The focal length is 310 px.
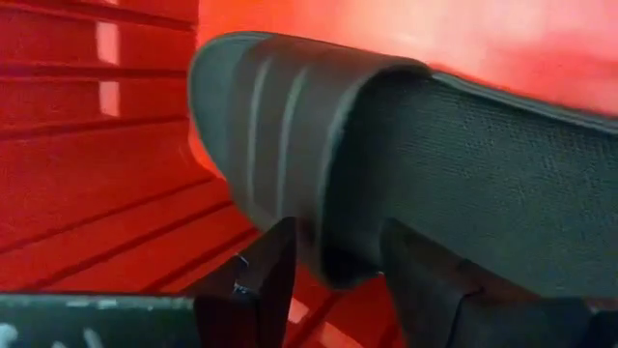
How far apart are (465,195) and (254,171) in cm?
8.7

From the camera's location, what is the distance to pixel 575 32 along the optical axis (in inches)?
4.41

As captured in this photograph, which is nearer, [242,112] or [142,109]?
[242,112]

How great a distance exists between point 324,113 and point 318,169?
2.0 centimetres

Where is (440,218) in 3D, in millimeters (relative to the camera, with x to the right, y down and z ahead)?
(51, 17, 124)

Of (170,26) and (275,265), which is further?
(170,26)

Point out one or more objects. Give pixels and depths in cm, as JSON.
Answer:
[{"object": "matte black slide sandal", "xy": [406, 165], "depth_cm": 12.7}]

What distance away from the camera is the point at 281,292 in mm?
77

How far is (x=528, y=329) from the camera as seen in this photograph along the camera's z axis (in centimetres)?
4.3

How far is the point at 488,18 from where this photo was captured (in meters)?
0.12

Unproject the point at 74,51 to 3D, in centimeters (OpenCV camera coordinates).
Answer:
(-11.8, -6.3, 15.5)

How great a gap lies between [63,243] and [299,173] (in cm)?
12.3

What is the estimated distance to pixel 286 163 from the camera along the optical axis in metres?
0.12

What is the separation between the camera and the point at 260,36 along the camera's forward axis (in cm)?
14.7

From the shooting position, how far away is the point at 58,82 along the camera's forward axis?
15.1cm

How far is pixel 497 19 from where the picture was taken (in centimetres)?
12.4

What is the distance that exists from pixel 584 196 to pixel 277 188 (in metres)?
0.11
